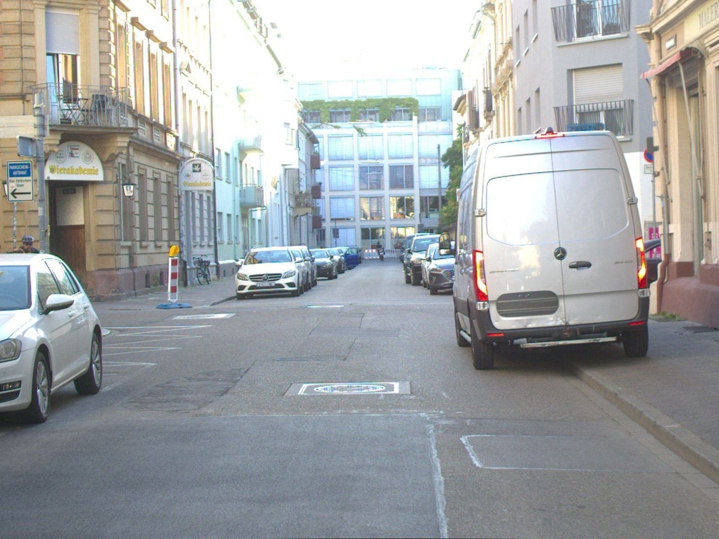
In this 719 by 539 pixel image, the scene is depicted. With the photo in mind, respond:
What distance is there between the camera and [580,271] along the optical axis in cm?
1688

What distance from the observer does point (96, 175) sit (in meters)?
40.0

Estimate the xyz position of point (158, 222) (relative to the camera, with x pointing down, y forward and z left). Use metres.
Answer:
(-1.42, 46.83, 6.10)

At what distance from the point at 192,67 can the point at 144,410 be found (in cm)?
4127

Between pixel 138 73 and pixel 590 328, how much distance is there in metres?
28.2

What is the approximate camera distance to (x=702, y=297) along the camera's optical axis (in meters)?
22.9

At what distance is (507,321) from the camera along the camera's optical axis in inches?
667

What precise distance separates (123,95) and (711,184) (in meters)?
20.6

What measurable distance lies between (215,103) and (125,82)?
812 inches

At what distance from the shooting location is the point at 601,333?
16916 millimetres

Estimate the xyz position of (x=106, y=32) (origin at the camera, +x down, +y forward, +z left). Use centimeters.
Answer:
(-615, 4029, 659)

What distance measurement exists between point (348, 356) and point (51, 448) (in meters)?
8.56

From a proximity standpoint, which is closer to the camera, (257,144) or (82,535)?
(82,535)

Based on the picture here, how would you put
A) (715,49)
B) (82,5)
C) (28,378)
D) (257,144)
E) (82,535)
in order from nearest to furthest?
1. (82,535)
2. (28,378)
3. (715,49)
4. (82,5)
5. (257,144)

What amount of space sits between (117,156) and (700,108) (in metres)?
20.1

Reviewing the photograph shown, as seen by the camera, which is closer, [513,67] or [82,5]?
[82,5]

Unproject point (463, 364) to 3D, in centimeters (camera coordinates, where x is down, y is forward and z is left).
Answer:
(113, 1852, -126)

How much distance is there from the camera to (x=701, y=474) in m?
10.1

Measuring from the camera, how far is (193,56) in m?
54.3

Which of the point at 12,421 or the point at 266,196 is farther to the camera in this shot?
the point at 266,196

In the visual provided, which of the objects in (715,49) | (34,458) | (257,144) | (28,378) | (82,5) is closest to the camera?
(34,458)

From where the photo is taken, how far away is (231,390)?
15910 mm

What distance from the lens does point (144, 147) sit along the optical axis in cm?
4352
